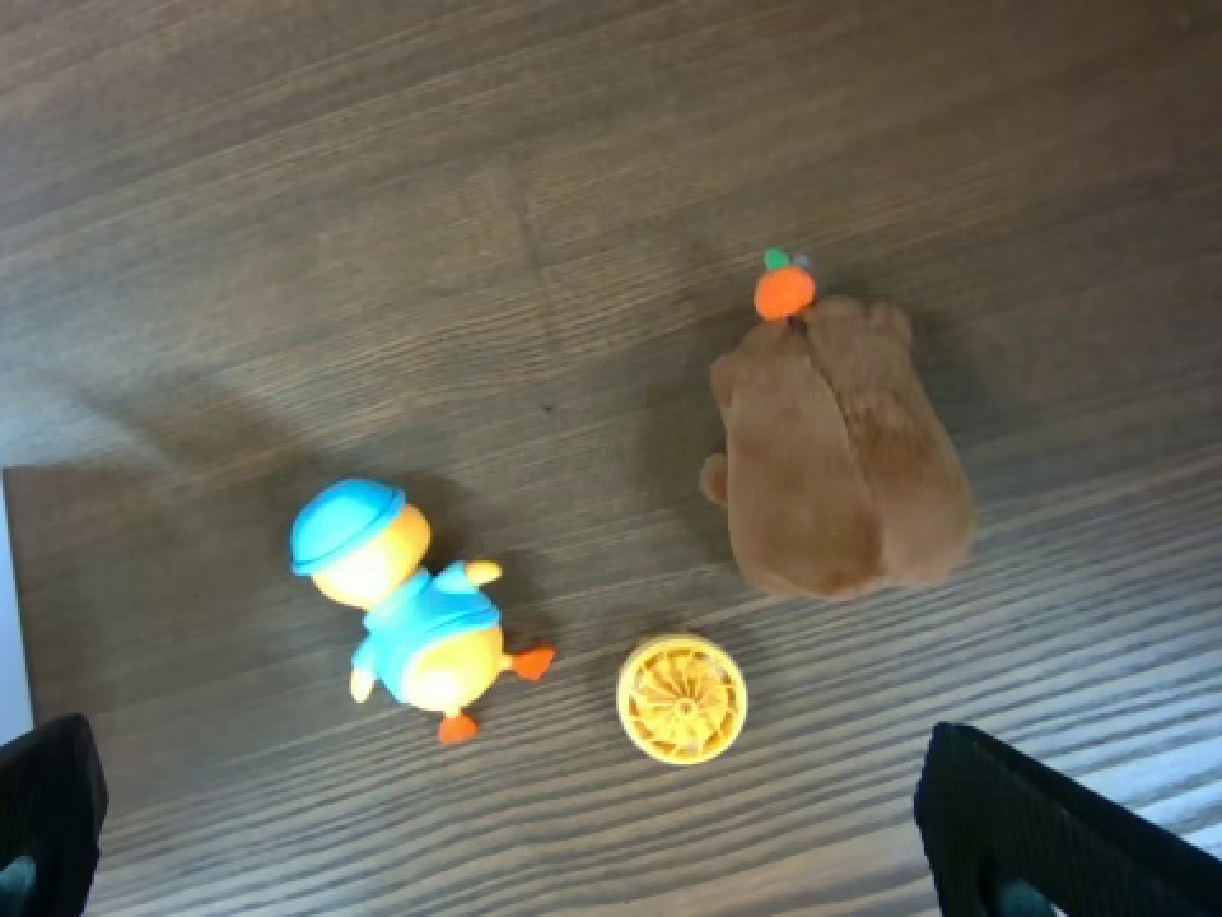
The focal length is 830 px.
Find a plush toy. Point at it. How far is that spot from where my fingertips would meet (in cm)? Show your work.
Where the fingertips would meet: at (515, 759), depth ~ 9.5 cm
Plush toy: at (838, 482), depth ~ 26.8 cm
Ahead = object depth - fingertip depth = 26.8 - 9.5 = 17.3 cm
Right of the fingertips ~ 10.5 cm
Down from the fingertips ~ -2.6 cm
Total distance = sqrt(ahead**2 + right**2 + down**2) = sqrt(17.3**2 + 10.5**2 + (-2.6)**2) = 20.4 cm
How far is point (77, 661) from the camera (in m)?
0.378
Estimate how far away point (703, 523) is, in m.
0.355
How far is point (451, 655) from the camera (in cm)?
31.7
